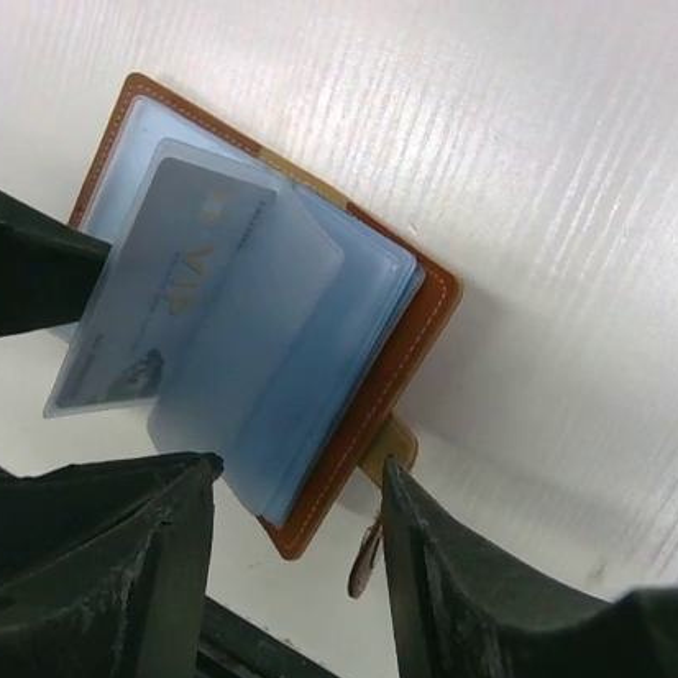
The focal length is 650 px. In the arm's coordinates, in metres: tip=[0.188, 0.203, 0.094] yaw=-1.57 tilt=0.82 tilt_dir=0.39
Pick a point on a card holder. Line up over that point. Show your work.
Card holder: at (368, 434)
Going straight down, the gripper lands at: (381, 433)
Offset right in the image: about -0.003 m
Offset up in the image: about 0.000 m
Image right, in the arm's axes = (cos(yaw), sin(yaw)) = (cos(-1.57), sin(-1.57)) = (0.001, -1.000)
Image up, in the arm's axes = (-sin(yaw), cos(yaw)) = (1.000, 0.001)
Move = offset right * image right + offset up * image up = -0.003 * (0.001, -1.000) + 0.000 * (1.000, 0.001) = (0.000, 0.003) m
Goal = tip + move = (0.188, 0.203) + (0.000, 0.003) = (0.188, 0.206) m
Distance to move = sqrt(0.000^2 + 0.003^2) = 0.003 m
Lined up already (within 0.02 m)? 0.003 < 0.02, so yes
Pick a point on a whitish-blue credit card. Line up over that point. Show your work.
Whitish-blue credit card: at (196, 212)
Going straight down, the gripper lands at: (381, 433)
Offset right in the image: about -0.048 m
Offset up in the image: about 0.069 m
Image right, in the arm's axes = (cos(yaw), sin(yaw)) = (cos(-1.57), sin(-1.57)) = (0.001, -1.000)
Image up, in the arm's axes = (-sin(yaw), cos(yaw)) = (1.000, 0.001)
Move = offset right * image right + offset up * image up = -0.048 * (0.001, -1.000) + 0.069 * (1.000, 0.001) = (0.069, 0.048) m
Goal = tip + move = (0.188, 0.203) + (0.069, 0.048) = (0.257, 0.251) m
Distance to move = sqrt(0.069^2 + 0.048^2) = 0.084 m
Lined up already (within 0.02 m)? 0.084 >= 0.02, so no
